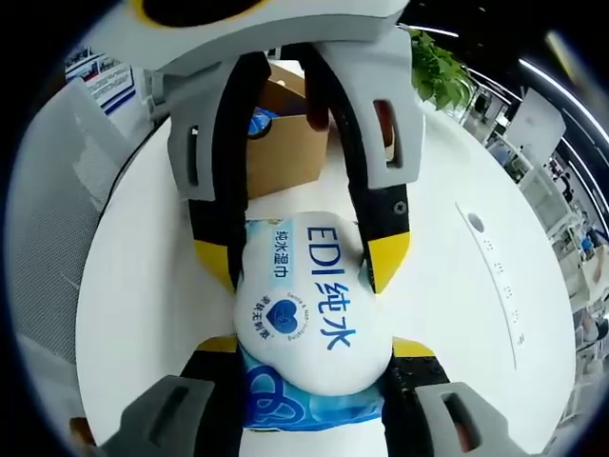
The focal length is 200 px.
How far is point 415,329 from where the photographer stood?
15.9 cm

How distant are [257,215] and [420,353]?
0.611ft

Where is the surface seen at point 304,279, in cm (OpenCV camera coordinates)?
(-0.5, 1.6, 9.4)

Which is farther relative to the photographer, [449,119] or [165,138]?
[449,119]

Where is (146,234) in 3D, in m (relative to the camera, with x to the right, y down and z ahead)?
(-0.191, -0.012, 0.169)

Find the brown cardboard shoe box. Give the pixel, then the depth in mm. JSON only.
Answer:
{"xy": [286, 148], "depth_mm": 181}

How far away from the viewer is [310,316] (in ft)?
0.270

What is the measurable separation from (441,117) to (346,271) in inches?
39.26

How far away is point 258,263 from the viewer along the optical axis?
10.0 cm

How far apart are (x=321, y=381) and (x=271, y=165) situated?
187 mm

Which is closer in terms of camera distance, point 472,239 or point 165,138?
point 472,239

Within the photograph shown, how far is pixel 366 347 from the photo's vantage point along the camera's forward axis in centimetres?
7.6

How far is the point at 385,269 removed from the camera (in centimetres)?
9.4

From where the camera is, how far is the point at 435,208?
255mm

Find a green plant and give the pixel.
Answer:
(442,67)

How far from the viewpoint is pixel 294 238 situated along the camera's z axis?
0.363 ft

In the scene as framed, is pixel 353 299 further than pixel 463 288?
No

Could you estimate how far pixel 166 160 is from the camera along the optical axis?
0.785 ft

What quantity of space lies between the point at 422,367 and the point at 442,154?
0.488 metres
